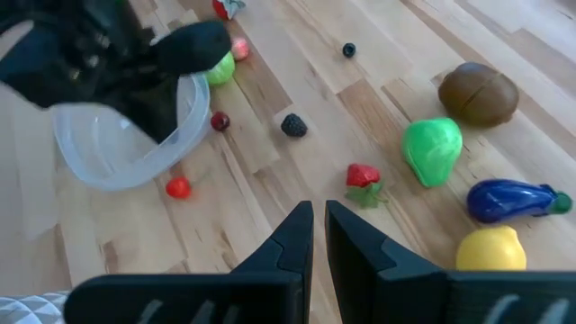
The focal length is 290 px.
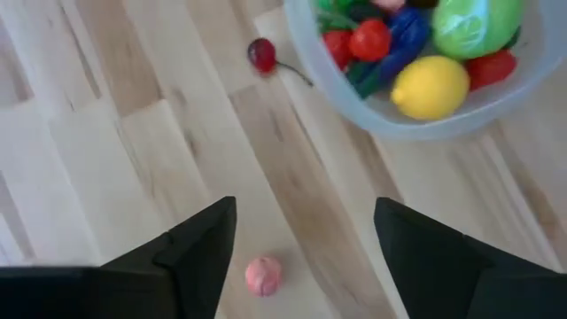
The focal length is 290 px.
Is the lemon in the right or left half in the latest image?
right
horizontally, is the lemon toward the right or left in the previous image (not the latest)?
right
